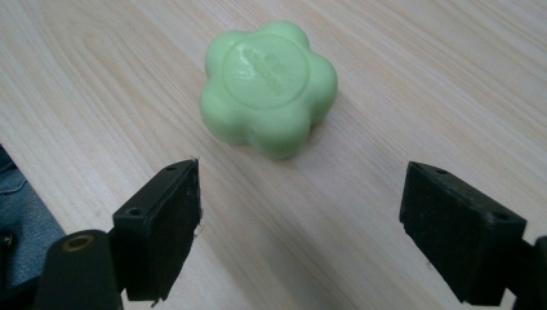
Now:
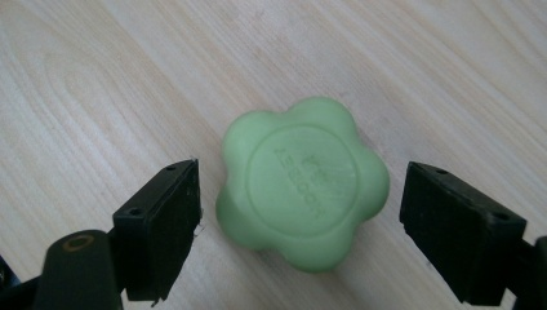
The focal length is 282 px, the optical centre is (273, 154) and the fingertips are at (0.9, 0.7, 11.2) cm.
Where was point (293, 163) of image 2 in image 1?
[258, 59]
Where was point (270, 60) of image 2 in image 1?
[246, 20]
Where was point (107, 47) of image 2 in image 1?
[119, 16]
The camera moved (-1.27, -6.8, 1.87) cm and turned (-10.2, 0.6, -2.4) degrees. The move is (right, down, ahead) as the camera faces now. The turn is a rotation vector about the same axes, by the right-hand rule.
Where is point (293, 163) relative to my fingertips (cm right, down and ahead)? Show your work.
In image 1: (258, 59)
Lens distortion: small
Corrected for the turn = (258, 59) rotated by (10.2, -0.6, 2.4) degrees = (259, -2)
Shift in y = -2 - 163 = -165 px
Pixels from centre = -2 - 154 = -156 px
Depth = (focal length * move down - pixels from centre * move ahead) / shift = (282 * (-6.8) - (-156) * 1.87) / (-165) = (-1917.6 - (-291.72)) / (-165) = -1625.88 / (-165) = 9.9 cm
Right of the camera = (x - centre x) * depth / focal length = (293 - 273) * 9.9 / 282 = 0.7 cm
Down from the camera = (y - centre y) * depth / focal length = (163 - 154) * 9.9 / 282 = 0.3 cm
Offset = (right, down, depth) - fingertips = (0.7, 0.3, 9.9) - (0.9, 0.7, 11.2) = (-0.2, -0.4, -1.3) cm
Would closing now pinch that exact spot? yes
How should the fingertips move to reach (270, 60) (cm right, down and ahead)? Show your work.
In image 1: (246, 20)
Lens distortion: small
Corrected for the turn = (246, 20) rotated by (10.2, -0.6, 2.4) degrees = (247, -49)
Shift in y = -49 - 60 = -109 px
Pixels from centre = -49 - 154 = -203 px
Depth = (focal length * move down - pixels from centre * move ahead) / shift = (282 * (-6.8) - (-203) * 1.87) / (-109) = (-1917.6 - (-379.61)) / (-109) = -1537.99 / (-109) = 14.1 cm
Right of the camera = (x - centre x) * depth / focal length = (270 - 273) * 14.1 / 282 = -0.1 cm
Down from the camera = (y - centre y) * depth / focal length = (60 - 154) * 14.1 / 282 = -4.7 cm
Offset = (right, down, depth) - fingertips = (-0.1, -4.7, 14.1) - (0.9, 0.7, 11.2) = (-1.0, -5.4, 2.9) cm
Would closing now pinch that exact spot? no
